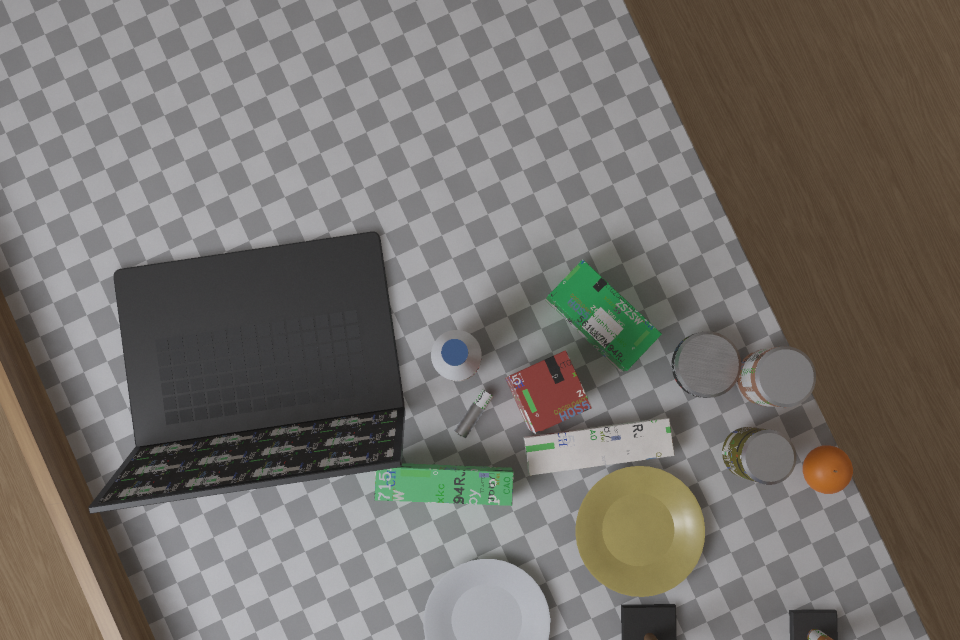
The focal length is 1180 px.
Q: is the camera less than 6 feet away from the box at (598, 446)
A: Yes
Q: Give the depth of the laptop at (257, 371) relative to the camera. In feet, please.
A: ~5.0 feet
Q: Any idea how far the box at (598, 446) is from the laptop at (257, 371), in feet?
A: ~1.5 feet
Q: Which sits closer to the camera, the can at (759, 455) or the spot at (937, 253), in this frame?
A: The can at (759, 455)
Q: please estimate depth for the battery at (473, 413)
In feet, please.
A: ~5.0 feet
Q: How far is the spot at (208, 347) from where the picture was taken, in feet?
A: ~5.0 feet
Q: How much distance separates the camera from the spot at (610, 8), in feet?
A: ~5.2 feet
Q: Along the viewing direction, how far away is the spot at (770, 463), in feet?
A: ~4.6 feet
